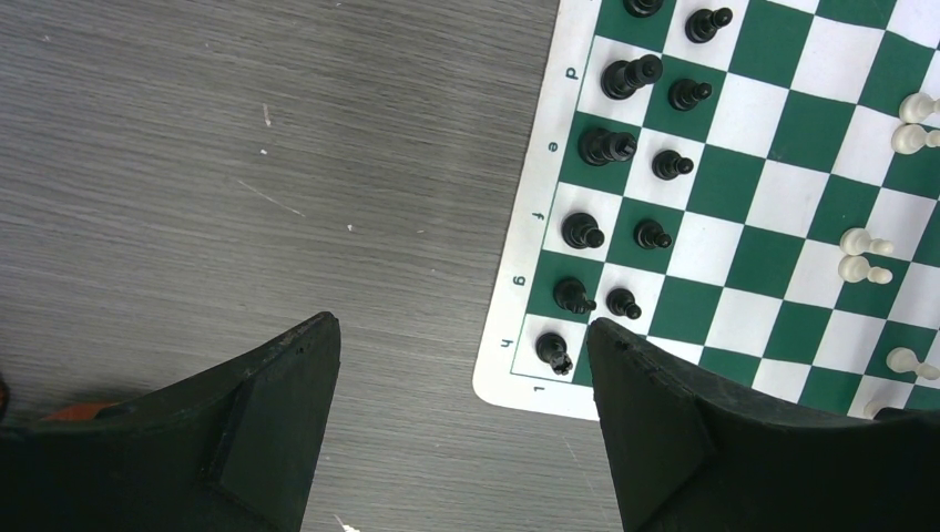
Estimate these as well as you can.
How far is the black chessmen at (x=627, y=77) beyond where the jaws currently end, along the gripper axis?
[A] 10.5 inches
[B] 21.8 inches
[C] 5.0 inches
[D] 45.4 inches
Answer:
C
Gripper needs to go left or right to reach the black chessmen at (x=627, y=77)?
[A] right
[B] left
Answer:
A
What is the fingertip distance to the board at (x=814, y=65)?
[A] 9.6 inches
[B] 16.1 inches
[C] 26.9 inches
Answer:
A
